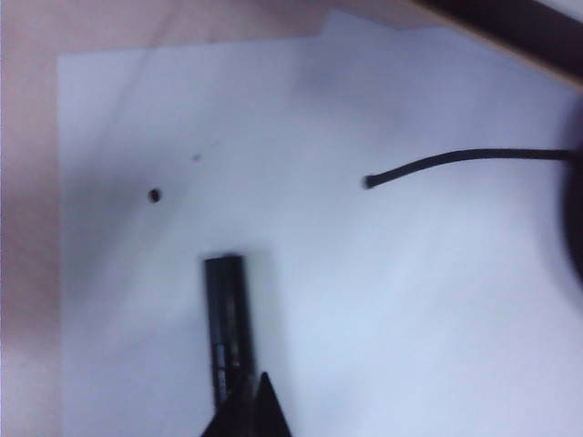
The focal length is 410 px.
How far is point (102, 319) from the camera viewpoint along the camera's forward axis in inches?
6.48

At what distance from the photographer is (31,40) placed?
17.5cm

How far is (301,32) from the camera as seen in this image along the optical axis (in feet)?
0.554

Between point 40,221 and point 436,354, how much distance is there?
165 mm

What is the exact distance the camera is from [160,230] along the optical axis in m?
0.166

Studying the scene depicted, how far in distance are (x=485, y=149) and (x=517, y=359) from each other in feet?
0.262

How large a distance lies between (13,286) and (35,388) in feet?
0.136

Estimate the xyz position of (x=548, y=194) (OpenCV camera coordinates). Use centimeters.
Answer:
(9.6, -0.9, 15.9)

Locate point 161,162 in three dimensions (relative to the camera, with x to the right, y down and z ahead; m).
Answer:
(-0.055, -0.022, 0.168)

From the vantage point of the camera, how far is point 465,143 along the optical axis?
162 millimetres

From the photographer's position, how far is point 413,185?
0.531 ft

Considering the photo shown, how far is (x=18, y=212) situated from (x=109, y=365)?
73 mm

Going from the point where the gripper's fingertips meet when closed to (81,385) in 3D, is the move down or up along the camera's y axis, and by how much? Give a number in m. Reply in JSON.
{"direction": "down", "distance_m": 0.029}

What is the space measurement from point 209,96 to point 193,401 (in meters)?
0.120

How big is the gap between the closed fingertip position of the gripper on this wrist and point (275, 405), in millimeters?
12

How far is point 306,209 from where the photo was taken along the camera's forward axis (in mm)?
163

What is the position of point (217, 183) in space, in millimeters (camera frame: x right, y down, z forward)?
(-32, -14, 166)

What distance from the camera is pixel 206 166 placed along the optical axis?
0.548 ft

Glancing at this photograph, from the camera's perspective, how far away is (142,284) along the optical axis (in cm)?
16.5

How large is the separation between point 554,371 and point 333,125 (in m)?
0.124

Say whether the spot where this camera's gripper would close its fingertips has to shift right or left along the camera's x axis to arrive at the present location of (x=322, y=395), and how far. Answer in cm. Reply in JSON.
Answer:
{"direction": "right", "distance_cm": 1.9}

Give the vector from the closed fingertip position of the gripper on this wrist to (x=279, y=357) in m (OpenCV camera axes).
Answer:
(0.002, 0.017, 0.064)
